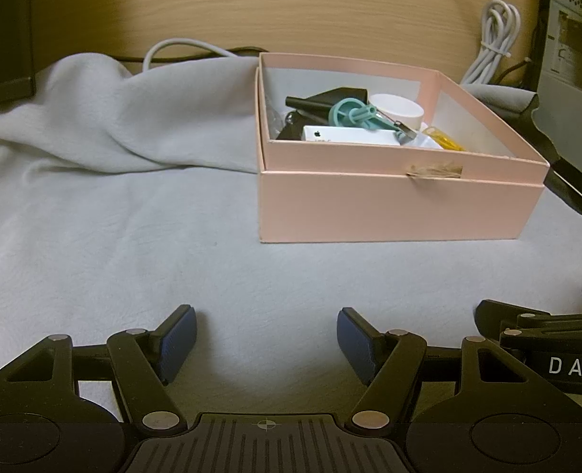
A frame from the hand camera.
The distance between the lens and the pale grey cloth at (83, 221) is 0.216 metres.
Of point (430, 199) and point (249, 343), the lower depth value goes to point (249, 343).
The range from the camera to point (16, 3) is 0.176 metres.
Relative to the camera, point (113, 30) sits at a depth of 0.324 metres.
